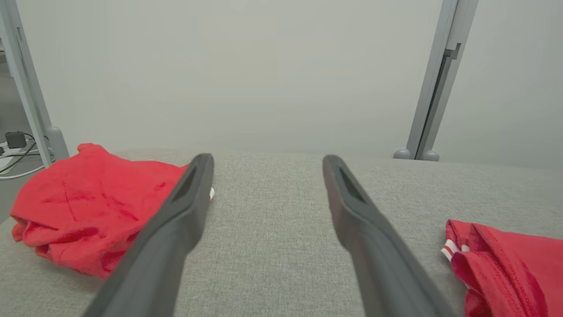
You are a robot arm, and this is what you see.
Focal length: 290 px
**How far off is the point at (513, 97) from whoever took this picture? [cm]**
64.6

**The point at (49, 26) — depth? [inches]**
25.7

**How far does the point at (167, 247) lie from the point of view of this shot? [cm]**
7.1

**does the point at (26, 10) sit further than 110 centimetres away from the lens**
No

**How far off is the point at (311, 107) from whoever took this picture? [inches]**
27.7

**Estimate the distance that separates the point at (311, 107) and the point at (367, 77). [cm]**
14.6

